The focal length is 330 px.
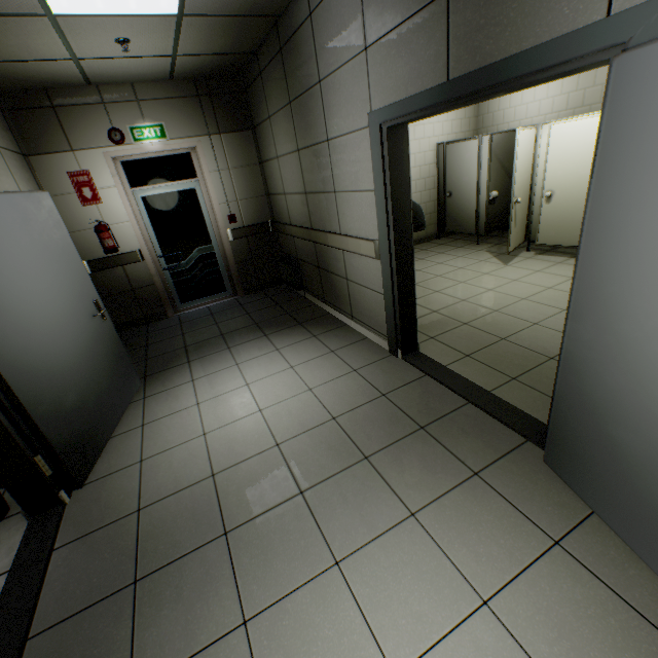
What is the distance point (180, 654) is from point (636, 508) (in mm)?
2166

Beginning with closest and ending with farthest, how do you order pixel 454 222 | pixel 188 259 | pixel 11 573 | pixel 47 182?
1. pixel 11 573
2. pixel 47 182
3. pixel 188 259
4. pixel 454 222

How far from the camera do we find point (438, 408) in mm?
2650

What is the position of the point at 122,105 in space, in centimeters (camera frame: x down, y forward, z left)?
(-307, 451, 283)

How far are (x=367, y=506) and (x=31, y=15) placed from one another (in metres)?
4.46

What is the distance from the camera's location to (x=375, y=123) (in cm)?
254

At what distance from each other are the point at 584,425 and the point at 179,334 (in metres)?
4.80

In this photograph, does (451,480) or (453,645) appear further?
(451,480)

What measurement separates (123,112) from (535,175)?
20.4 feet

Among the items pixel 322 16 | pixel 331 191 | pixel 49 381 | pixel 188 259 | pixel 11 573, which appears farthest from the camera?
pixel 188 259

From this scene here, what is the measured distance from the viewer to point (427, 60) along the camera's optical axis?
6.56 ft

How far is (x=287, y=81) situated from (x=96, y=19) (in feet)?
5.77

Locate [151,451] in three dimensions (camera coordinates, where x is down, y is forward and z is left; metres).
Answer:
(1.02, 2.72, 1.47)

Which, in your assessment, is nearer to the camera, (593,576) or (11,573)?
(593,576)

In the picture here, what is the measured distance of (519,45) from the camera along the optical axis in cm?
154

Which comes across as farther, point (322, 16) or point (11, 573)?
point (322, 16)

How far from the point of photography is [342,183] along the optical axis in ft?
10.9

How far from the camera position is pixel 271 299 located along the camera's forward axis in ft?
18.6

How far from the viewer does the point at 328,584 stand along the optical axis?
1651mm

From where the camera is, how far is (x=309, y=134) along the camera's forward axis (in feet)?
11.8

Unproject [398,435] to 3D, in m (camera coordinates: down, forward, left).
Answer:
(0.80, 2.46, -0.52)

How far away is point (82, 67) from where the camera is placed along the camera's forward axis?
12.2ft

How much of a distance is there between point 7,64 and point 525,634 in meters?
6.00
